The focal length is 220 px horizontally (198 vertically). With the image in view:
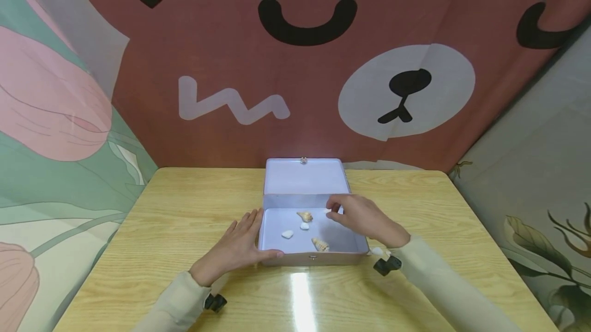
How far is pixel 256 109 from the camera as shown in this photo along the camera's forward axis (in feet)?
1.870

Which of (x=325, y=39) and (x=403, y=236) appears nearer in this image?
(x=403, y=236)

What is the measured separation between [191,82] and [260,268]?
1.687 ft

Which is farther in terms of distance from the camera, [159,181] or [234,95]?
[159,181]

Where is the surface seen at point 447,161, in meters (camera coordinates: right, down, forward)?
(0.513, -0.017, 0.726)

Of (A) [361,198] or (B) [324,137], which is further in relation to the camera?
(B) [324,137]

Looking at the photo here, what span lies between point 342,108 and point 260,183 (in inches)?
14.30

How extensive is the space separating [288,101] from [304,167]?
24.3cm

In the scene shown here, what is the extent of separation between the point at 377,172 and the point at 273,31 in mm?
555

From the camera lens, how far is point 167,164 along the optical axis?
0.754m

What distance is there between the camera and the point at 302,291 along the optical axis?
478 mm

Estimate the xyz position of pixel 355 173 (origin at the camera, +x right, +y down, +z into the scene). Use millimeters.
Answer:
(211, 26, 738)

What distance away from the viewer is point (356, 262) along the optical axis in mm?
509

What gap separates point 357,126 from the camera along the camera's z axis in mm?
617

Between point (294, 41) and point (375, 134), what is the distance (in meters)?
0.350

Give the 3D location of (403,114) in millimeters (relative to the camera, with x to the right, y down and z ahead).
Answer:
(302, -158, 599)

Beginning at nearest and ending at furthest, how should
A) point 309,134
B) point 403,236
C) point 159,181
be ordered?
point 403,236 < point 309,134 < point 159,181

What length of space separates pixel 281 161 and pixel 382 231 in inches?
16.42

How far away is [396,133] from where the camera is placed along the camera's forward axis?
63.3cm

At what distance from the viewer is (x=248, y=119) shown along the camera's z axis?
59.3 cm

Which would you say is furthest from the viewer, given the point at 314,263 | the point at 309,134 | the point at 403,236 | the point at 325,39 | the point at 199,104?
the point at 309,134

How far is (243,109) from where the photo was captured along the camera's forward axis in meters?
0.569

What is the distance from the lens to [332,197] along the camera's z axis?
48.2 centimetres
